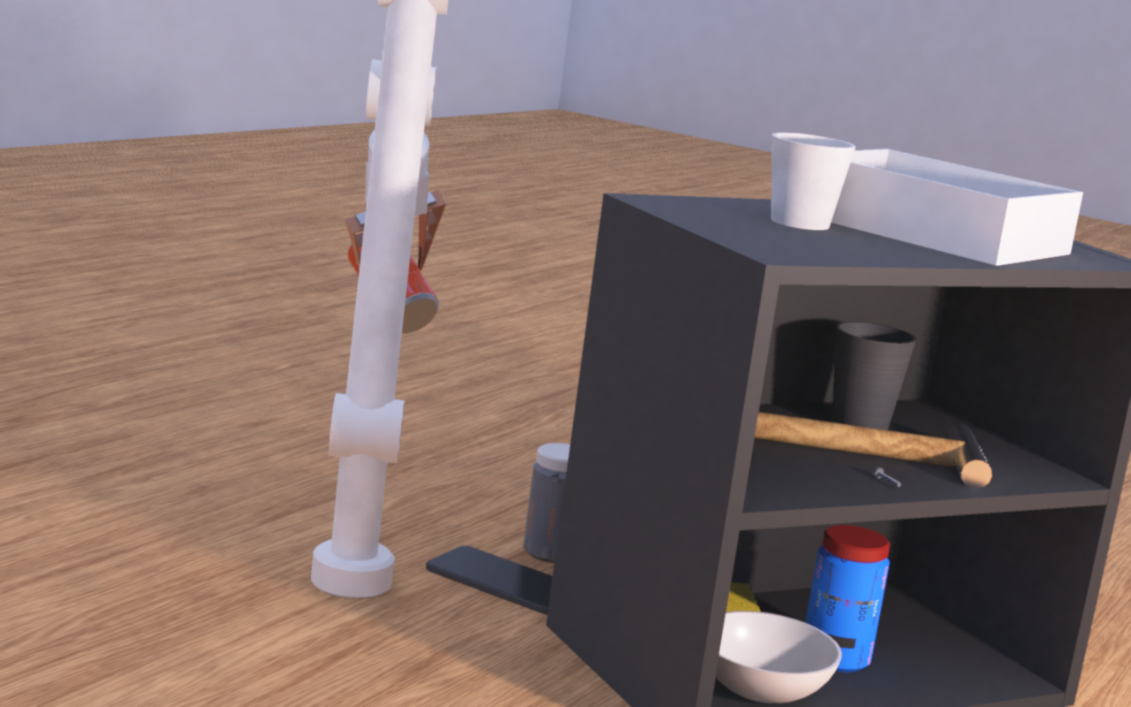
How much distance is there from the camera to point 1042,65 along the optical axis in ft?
15.747

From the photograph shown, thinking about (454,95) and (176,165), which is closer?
(176,165)

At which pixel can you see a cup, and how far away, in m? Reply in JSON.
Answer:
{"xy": [807, 178], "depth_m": 1.502}

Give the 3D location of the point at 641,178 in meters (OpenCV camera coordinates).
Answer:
(0.196, -0.456, 4.461)

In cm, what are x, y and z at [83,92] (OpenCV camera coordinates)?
(-109.5, -59.3, 389.8)

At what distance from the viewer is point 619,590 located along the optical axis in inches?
60.90

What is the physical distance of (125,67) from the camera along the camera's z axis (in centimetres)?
399.0

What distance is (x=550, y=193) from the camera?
13.341 ft

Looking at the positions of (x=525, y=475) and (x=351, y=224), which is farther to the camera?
(x=525, y=475)

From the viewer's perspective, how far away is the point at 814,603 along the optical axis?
1622 millimetres

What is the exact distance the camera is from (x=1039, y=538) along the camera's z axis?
1.670 meters

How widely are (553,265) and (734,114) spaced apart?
218.3 centimetres

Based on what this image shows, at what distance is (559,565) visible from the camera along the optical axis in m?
1.650

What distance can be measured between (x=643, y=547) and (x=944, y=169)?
1.551 ft

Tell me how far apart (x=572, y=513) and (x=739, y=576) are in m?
0.238

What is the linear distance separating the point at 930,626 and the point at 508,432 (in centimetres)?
69.0

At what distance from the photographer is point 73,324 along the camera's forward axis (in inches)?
97.76

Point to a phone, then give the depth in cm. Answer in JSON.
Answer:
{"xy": [495, 576], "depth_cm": 175.8}

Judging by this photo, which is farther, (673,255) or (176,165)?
(176,165)
